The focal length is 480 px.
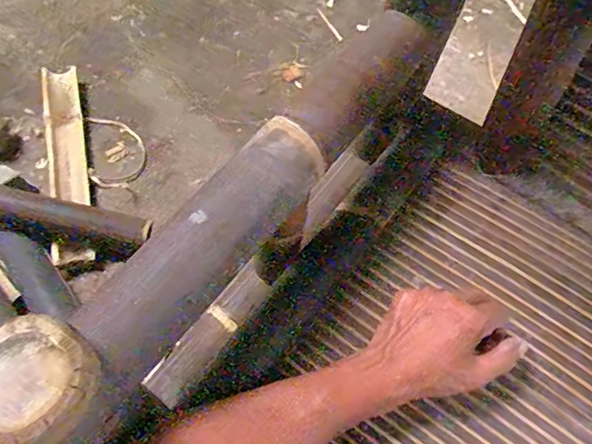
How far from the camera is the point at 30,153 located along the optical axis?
920mm

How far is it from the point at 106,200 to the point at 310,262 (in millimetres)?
524

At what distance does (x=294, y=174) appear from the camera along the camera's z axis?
384 mm

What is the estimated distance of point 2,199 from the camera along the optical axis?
785 mm

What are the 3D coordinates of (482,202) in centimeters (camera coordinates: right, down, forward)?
(21.2, -2.2, 54.5)

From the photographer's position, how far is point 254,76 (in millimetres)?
1106

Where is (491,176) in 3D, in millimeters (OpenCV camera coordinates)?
(222, -52, 542)

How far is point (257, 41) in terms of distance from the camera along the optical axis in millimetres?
1092

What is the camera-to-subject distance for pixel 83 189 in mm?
870

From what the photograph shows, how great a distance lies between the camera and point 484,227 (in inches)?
21.56

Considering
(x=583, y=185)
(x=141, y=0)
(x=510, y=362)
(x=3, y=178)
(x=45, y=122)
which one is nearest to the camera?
(x=510, y=362)

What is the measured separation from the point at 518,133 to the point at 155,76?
2.597 feet

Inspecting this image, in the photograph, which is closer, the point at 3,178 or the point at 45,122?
the point at 3,178

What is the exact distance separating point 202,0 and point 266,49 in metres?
0.33

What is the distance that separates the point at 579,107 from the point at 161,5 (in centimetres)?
110.7

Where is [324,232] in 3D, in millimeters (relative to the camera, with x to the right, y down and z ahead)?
(31, 12, 514)

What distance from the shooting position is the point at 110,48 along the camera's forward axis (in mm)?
1268

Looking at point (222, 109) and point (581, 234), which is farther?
point (222, 109)

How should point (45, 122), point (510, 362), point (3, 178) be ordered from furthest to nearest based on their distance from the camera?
point (45, 122) > point (3, 178) > point (510, 362)

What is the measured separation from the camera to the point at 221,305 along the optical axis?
0.56 meters

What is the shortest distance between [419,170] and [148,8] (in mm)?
1025

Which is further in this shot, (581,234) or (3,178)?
(3,178)

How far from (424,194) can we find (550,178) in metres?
0.14
